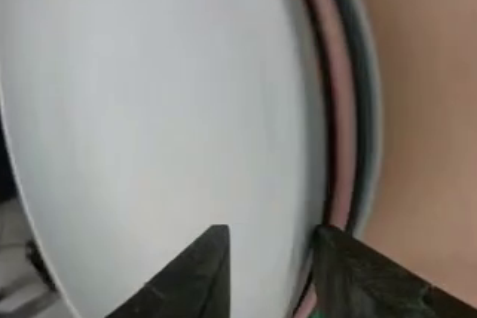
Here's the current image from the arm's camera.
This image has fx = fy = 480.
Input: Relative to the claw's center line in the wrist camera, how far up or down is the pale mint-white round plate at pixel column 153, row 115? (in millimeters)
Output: up by 7
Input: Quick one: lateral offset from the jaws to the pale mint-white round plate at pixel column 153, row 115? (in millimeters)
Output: left by 44
